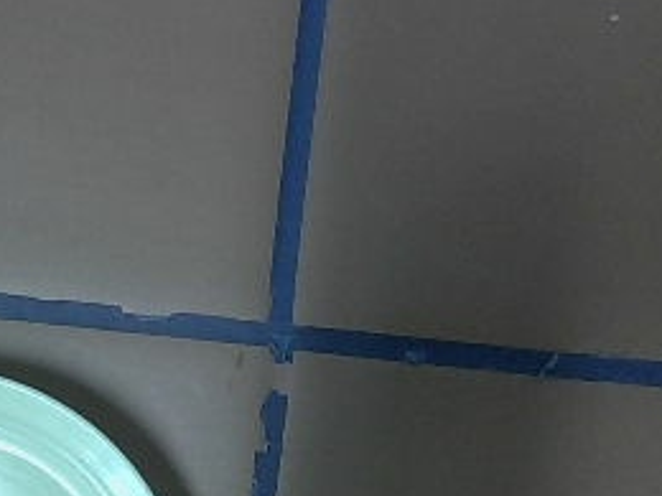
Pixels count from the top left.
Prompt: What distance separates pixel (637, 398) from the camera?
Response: 477 mm

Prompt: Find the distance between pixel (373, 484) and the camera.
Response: 470 mm

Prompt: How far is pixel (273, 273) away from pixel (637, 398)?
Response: 150 mm

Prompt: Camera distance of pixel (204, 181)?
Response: 464 mm

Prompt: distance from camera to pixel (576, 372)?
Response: 475 mm

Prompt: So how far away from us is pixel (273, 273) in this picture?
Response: 466 mm

